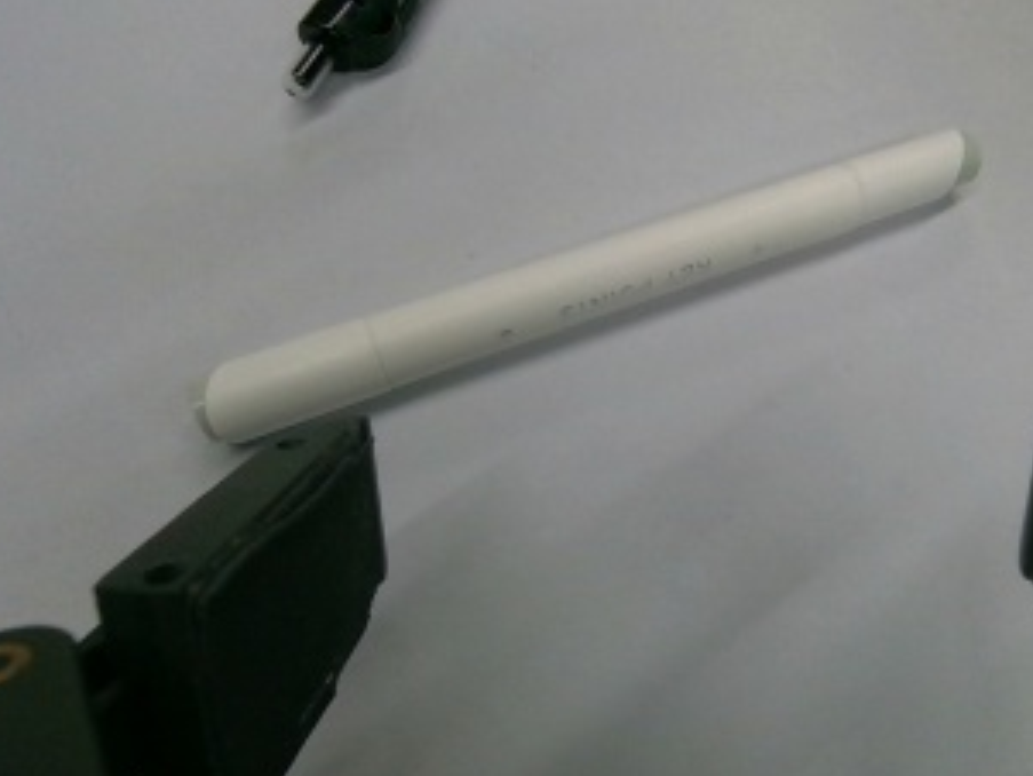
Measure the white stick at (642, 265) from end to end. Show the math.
Real span ≈ 15.1 cm
Edges: (201, 412), (976, 154)
Apparent span = √((976 − 201)² + (412 − 154)²) = 817 px
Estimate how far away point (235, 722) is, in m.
0.062
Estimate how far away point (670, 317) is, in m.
0.138
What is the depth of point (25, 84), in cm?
14.0
